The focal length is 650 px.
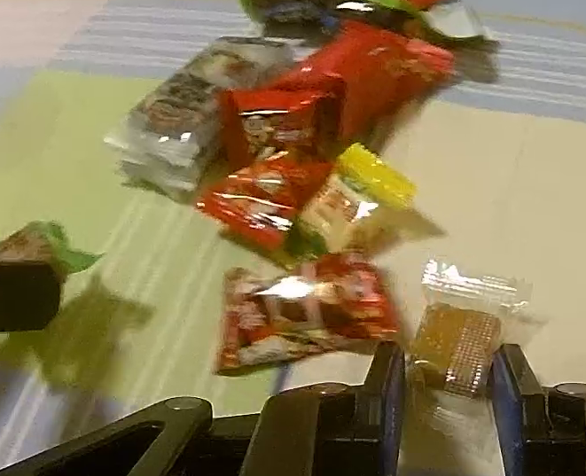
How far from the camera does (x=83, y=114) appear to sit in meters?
0.281

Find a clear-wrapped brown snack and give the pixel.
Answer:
[461,339]

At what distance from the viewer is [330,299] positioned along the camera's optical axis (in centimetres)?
18.1

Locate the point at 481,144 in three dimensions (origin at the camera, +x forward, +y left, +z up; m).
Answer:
(0.233, -0.068, 0.034)

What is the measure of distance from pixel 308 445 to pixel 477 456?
0.089 metres

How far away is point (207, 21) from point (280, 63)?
86 millimetres

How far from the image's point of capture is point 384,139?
0.242 metres

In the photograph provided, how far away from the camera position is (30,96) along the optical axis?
0.298 metres

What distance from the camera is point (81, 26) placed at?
1.114 feet

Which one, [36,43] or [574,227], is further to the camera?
[36,43]

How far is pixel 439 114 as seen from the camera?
0.247 meters

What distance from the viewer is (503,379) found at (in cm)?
10.9

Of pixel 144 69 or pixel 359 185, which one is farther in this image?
pixel 144 69

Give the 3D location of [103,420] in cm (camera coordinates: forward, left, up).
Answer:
(18.0, 5.6, -5.1)

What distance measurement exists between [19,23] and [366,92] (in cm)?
23.8

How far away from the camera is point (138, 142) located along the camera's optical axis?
9.28 inches

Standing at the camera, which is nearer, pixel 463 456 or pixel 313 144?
pixel 463 456

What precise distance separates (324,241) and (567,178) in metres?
0.088
